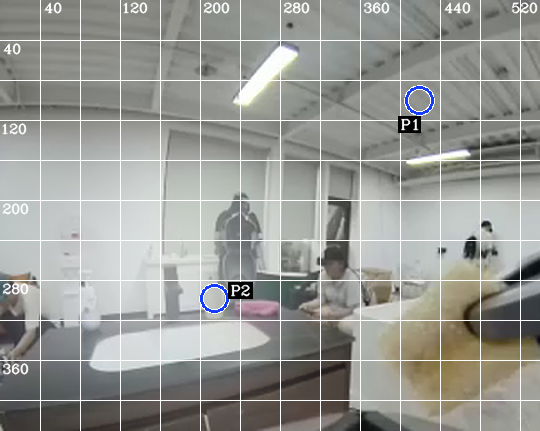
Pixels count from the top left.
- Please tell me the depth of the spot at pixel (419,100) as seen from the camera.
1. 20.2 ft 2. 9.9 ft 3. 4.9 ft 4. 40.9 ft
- 2
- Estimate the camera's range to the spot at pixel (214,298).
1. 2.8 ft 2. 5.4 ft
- 1
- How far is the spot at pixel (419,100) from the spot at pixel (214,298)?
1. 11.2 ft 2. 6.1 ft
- 1
